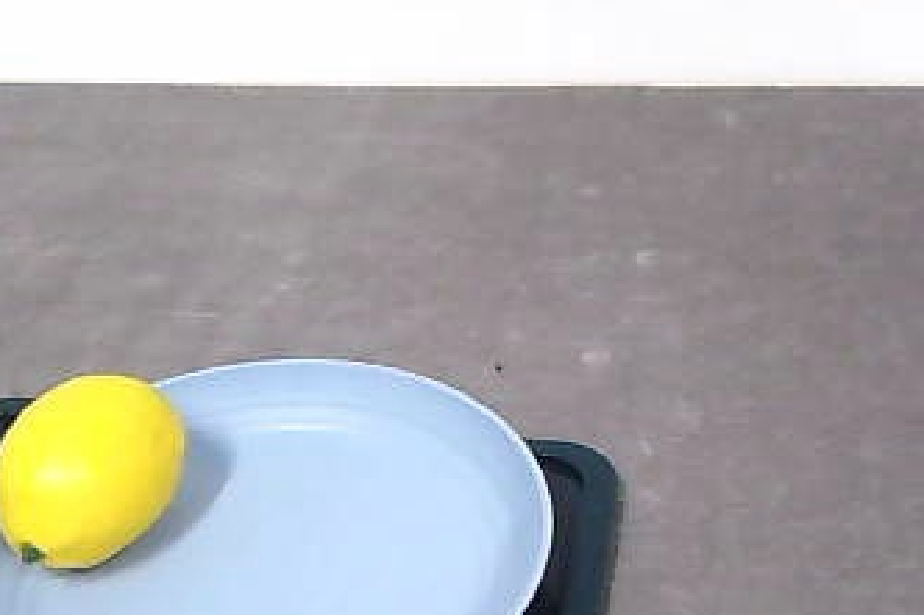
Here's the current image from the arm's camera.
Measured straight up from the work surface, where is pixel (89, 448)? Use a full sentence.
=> Relative to the work surface, the height of pixel (89, 448) is 5.6 centimetres.
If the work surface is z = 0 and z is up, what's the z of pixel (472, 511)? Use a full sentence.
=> Measured up from the work surface, pixel (472, 511) is at 1.6 centimetres.
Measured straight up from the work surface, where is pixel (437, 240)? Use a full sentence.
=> Pixel (437, 240) is 0.0 centimetres above the work surface.
